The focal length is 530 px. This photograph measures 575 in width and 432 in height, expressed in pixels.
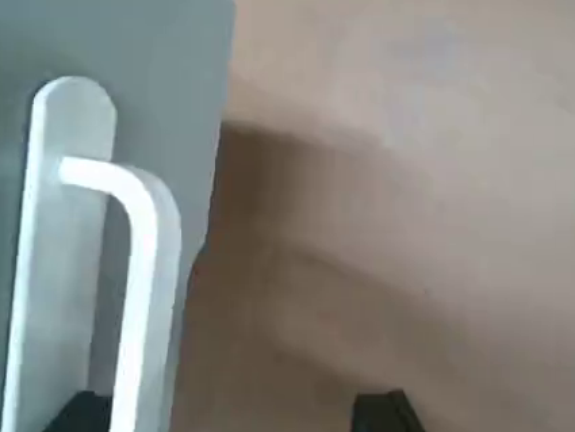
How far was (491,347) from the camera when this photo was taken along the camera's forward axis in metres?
0.340

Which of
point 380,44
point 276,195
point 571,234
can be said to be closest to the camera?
point 571,234

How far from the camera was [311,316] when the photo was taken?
0.381 m

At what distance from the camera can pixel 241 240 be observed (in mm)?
398

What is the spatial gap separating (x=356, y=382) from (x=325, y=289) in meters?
0.070

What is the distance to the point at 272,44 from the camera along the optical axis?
388 millimetres

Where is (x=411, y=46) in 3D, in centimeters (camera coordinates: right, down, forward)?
(8.3, -11.3, 35.6)

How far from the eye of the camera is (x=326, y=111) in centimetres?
37.5

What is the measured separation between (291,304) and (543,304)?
6.63 inches

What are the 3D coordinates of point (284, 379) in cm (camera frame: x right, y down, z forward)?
(-0.2, 12.3, 38.8)

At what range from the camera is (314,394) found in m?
0.380

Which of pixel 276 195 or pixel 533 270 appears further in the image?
pixel 276 195

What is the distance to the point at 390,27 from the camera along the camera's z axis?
0.361 m

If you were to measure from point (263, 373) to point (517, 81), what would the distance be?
26.8 centimetres

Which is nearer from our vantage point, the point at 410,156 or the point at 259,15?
the point at 410,156

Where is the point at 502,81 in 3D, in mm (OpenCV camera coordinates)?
(136, -85, 338)

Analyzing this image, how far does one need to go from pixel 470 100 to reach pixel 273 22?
151 millimetres

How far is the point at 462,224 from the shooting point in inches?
13.62

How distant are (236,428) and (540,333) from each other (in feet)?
0.761

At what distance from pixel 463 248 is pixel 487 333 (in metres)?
0.058

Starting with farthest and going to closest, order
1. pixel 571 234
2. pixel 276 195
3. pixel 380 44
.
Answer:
pixel 276 195 → pixel 380 44 → pixel 571 234

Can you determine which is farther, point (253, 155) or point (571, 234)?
point (253, 155)

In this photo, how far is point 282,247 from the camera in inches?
15.26
